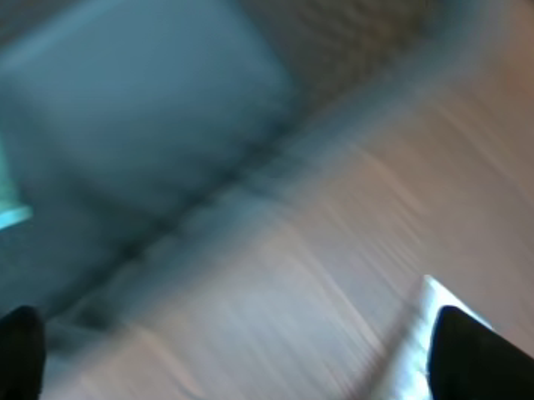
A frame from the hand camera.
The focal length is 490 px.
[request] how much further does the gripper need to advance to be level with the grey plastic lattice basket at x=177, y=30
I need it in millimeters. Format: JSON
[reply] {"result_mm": 419}
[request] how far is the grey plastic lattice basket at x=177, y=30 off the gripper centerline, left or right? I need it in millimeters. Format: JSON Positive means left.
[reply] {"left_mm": 51}
